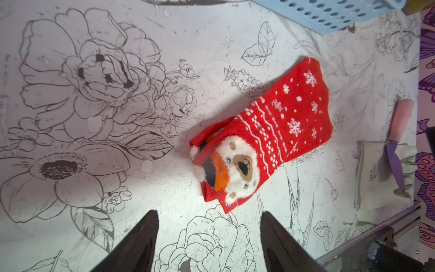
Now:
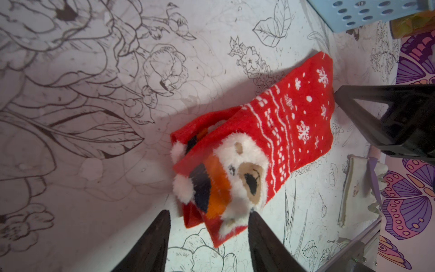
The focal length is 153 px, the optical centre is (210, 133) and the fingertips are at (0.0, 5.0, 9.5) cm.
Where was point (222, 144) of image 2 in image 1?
[221, 144]
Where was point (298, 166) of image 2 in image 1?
[293, 155]
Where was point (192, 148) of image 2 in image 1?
[203, 149]
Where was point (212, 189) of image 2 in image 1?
[216, 173]
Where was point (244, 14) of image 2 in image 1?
[233, 49]
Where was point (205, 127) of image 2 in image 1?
[211, 134]
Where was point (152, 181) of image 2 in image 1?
[181, 172]
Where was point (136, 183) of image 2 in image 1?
[171, 174]
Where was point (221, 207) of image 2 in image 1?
[224, 184]
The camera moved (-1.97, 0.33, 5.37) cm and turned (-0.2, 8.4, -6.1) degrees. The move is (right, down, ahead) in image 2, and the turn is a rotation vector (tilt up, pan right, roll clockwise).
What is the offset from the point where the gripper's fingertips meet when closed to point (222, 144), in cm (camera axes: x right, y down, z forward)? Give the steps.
Match in image 1: (221, 144)
Lens distortion: small
Without the rotation = (221, 144) rotated by (0.2, -8.4, 6.1) degrees = (197, 143)
Shift in x = 197 - 222 = -25 px
Pixels from centre = 197 - 210 = -13 px
Depth = (focal length * move right - pixels from centre * move ahead) / shift = (153 * (-1.97) - (-13) * 5.37) / (-25) = (-301.41 - (-69.81)) / (-25) = -231.6 / (-25) = 9.3 cm
Right of the camera = (x - centre x) * depth / focal length = (222 - 210) * 9.3 / 153 = 0.7 cm
Down from the camera = (y - centre y) * depth / focal length = (144 - 133) * 9.3 / 153 = 0.7 cm
From the fingertips = (right, down, depth) - fingertips = (0.7, 0.7, 9.3) - (0.0, 5.0, 9.5) = (0.7, -4.3, -0.2) cm
Is that point where the fingertips would close? no
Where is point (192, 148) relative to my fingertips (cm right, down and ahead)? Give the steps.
Match in image 1: (203, 149)
Lens distortion: small
Without the rotation = (203, 149) rotated by (0.2, -8.4, 6.1) degrees = (179, 147)
Shift in x = 179 - 192 = -13 px
Pixels from centre = 179 - 210 = -31 px
Depth = (focal length * move right - pixels from centre * move ahead) / shift = (153 * (-1.97) - (-31) * 5.37) / (-13) = (-301.41 - (-166.47)) / (-13) = -134.94 / (-13) = 10.4 cm
Right of the camera = (x - centre x) * depth / focal length = (192 - 210) * 10.4 / 153 = -1.2 cm
Down from the camera = (y - centre y) * depth / focal length = (148 - 133) * 10.4 / 153 = 1.0 cm
From the fingertips = (right, down, depth) - fingertips = (-1.2, 1.0, 10.4) - (0.0, 5.0, 9.5) = (-1.2, -4.0, 0.9) cm
Is that point where the fingertips would close? no
